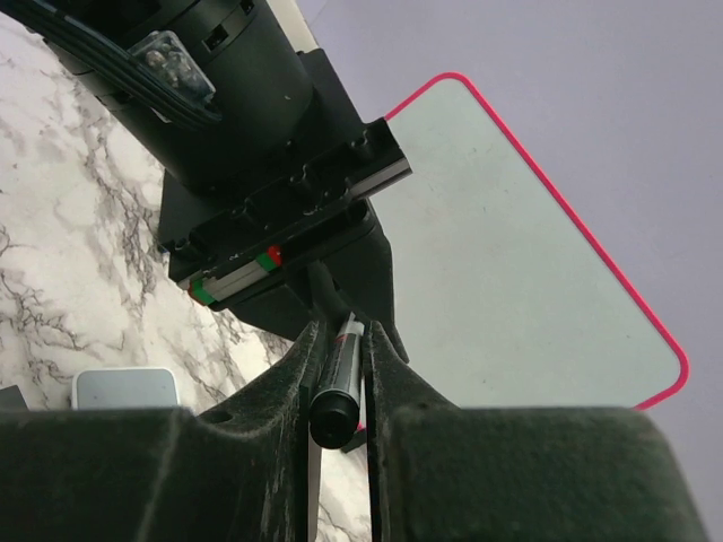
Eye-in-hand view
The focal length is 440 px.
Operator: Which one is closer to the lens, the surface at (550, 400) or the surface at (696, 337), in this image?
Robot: surface at (550, 400)
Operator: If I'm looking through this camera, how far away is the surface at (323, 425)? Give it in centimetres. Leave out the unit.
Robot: 9
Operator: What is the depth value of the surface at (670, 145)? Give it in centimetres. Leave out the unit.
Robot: 55
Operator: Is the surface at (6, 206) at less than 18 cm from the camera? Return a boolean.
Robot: False
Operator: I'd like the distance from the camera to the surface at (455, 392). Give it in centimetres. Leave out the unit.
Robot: 41
